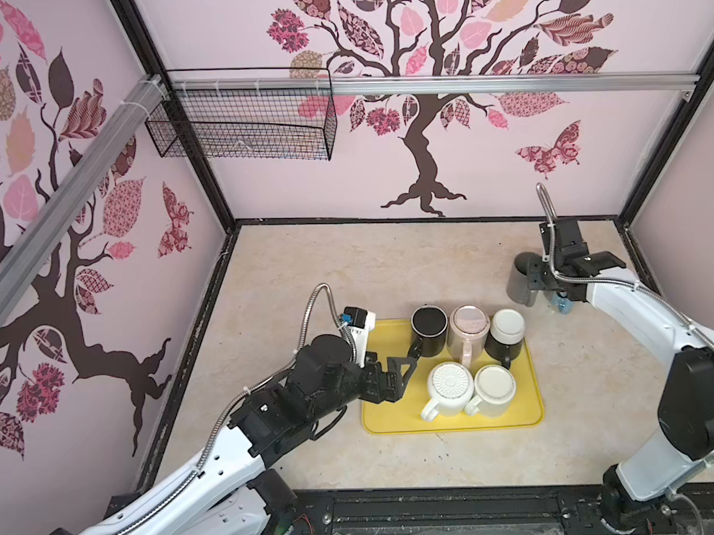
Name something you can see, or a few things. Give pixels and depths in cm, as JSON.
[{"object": "black white mug", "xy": [504, 343], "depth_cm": 90.1}, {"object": "black base frame", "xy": [570, 518], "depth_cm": 74.6}, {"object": "pink beige mug", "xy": [469, 328], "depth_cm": 85.4}, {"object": "cream white mug", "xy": [495, 384], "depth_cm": 83.9}, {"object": "white ribbed mug", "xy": [450, 387], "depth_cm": 82.2}]
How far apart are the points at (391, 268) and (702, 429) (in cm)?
77.8
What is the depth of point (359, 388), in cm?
63.7
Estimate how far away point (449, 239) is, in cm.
119.0
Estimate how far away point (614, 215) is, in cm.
126.3
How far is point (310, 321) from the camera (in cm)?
53.9
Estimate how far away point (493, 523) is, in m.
0.75
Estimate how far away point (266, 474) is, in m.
0.68
